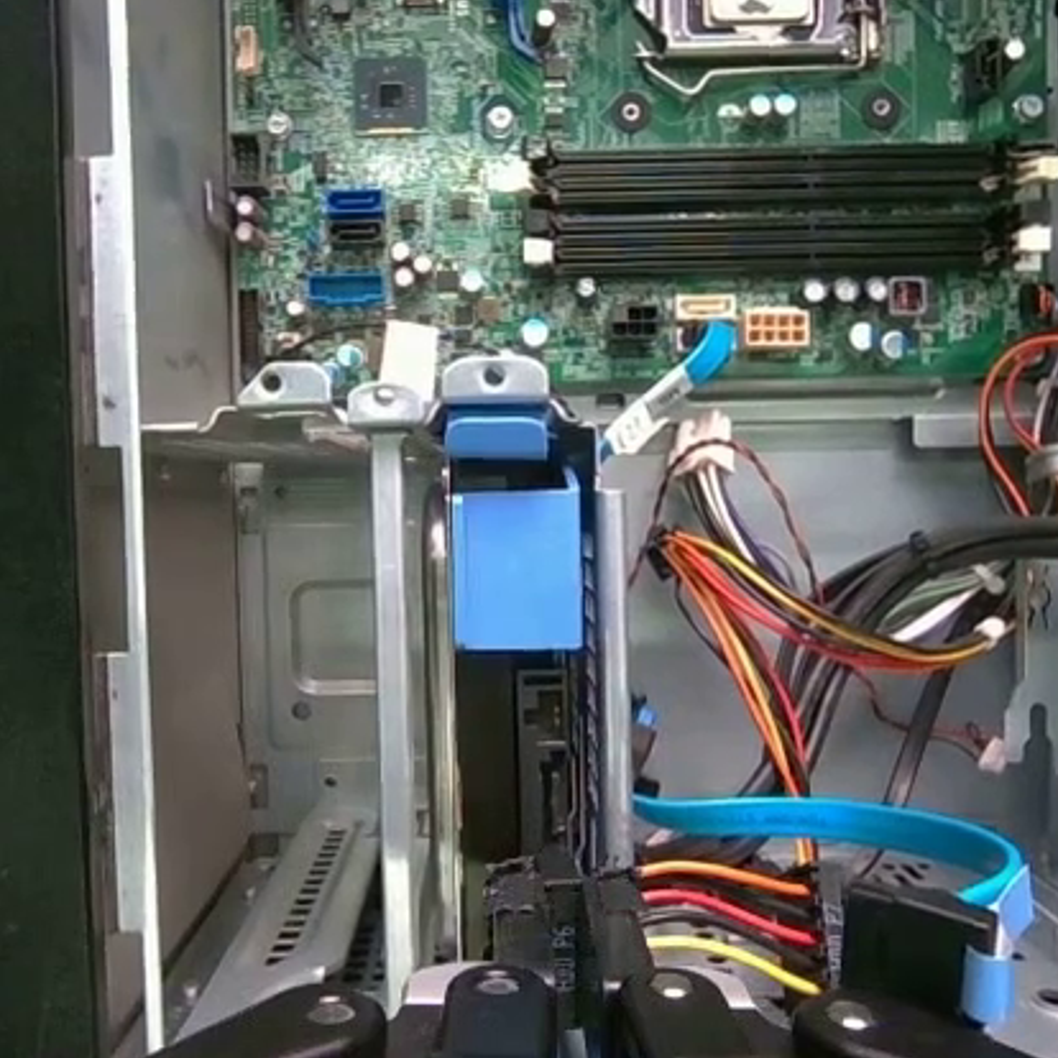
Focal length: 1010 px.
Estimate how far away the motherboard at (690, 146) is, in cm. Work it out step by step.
Actual span: about 24.3 cm
Edge pixels: (233, 146), (1046, 146)
Span in the image = 1046 - 233 = 813 px
Depth = focal length * actual span / span in the image = 1010 * 24.3 / 813 = 30.2 cm
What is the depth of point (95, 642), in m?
0.158
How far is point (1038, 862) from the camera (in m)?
0.317
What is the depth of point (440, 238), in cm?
31.0
